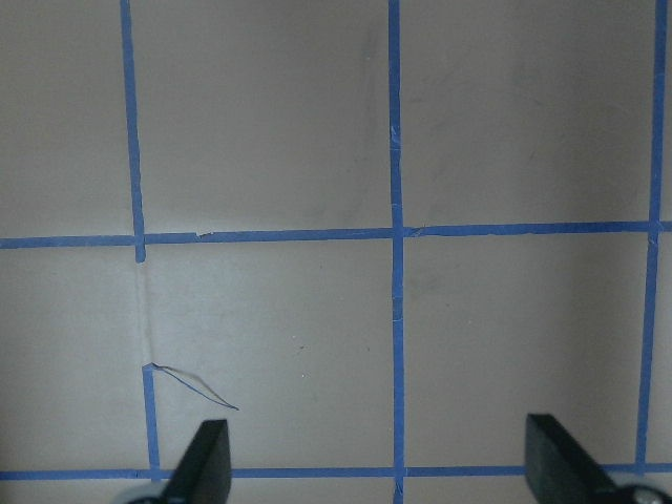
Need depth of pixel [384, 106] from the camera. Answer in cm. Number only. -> 44.6
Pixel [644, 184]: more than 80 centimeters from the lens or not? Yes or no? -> No
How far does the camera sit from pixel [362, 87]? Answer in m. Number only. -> 0.445
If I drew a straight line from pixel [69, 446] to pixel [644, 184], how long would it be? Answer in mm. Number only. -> 615
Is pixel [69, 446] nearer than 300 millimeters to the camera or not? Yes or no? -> No
